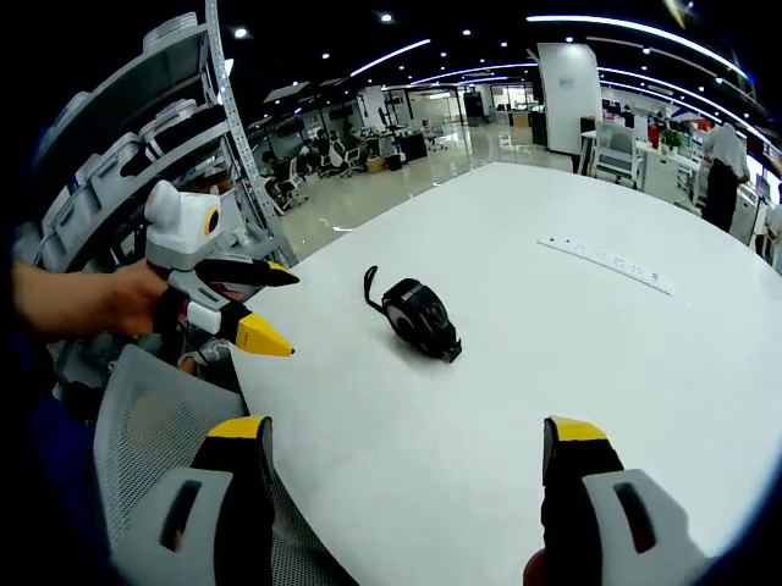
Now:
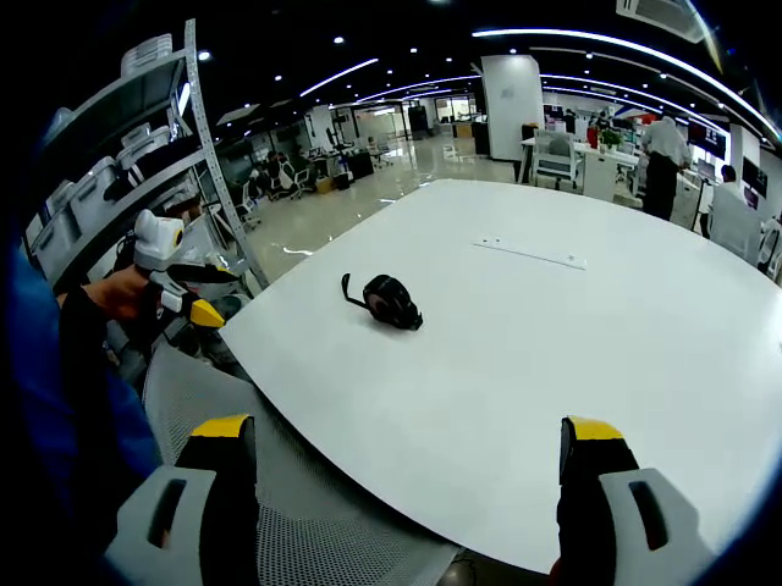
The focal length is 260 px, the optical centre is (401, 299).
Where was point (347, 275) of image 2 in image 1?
[374, 268]
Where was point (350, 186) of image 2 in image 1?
[402, 167]
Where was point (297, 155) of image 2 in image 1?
[348, 134]
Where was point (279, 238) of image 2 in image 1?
[326, 215]
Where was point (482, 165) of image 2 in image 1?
[538, 156]
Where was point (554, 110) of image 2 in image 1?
[612, 105]
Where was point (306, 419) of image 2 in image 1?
[287, 461]
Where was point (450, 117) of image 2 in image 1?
[506, 105]
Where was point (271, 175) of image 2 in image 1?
[321, 152]
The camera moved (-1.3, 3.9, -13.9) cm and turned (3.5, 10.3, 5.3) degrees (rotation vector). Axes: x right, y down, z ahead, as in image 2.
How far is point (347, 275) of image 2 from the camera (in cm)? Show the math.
Same point in image 1: (374, 268)
Lens distortion: small
Without the rotation = (374, 268) rotated by (-3.5, -10.3, -5.3) degrees = (324, 288)
Disparity in x = 324 - 347 = -23 px
Pixels from centre = 324 - 401 = -77 px
Depth = (focal length * move right - pixels from centre * move ahead) / disparity = (260 * (-1.3) - (-77) * (-13.9)) / (-23) = (-338 - 1070.3) / (-23) = -1408.3 / (-23) = 61.2 cm
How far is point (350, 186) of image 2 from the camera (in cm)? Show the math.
Same point in image 1: (402, 167)
Lens distortion: too large to triangulate
Estimated depth ≈ 492.5 cm
